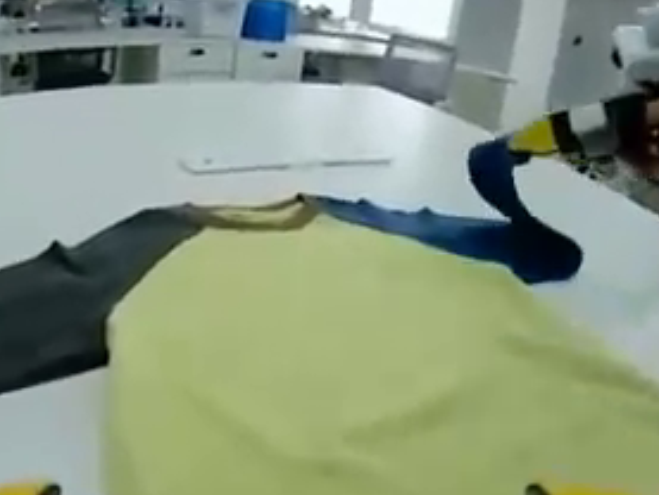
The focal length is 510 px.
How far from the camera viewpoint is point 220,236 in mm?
419

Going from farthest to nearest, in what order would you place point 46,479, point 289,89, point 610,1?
1. point 610,1
2. point 289,89
3. point 46,479

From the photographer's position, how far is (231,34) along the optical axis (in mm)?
2508

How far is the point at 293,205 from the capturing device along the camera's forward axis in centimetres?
50.1

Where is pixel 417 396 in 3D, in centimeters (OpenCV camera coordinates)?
(5.3, 8.6, 28.2)

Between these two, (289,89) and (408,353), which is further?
(289,89)

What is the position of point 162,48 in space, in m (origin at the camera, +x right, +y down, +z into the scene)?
(-0.794, -0.986, 2.227)

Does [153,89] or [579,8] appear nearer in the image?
[153,89]

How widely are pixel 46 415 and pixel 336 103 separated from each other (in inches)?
37.22

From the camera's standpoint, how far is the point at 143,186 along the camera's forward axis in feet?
1.670

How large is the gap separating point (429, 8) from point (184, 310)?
6162 millimetres

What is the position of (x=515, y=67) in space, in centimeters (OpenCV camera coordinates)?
(168.2, -162.2, 410.1)

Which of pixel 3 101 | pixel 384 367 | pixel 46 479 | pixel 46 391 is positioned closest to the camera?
pixel 46 479

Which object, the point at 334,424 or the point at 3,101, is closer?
the point at 334,424

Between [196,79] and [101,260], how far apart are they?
2261 mm

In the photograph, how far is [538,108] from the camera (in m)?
4.471

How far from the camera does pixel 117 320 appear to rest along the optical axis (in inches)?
11.56

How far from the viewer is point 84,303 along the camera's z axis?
1.010ft

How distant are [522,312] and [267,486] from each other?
0.853ft

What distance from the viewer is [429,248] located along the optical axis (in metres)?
0.460

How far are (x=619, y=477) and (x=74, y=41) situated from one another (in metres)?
2.635

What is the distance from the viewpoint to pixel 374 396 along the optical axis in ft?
0.908

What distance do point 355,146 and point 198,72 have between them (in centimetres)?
190.7
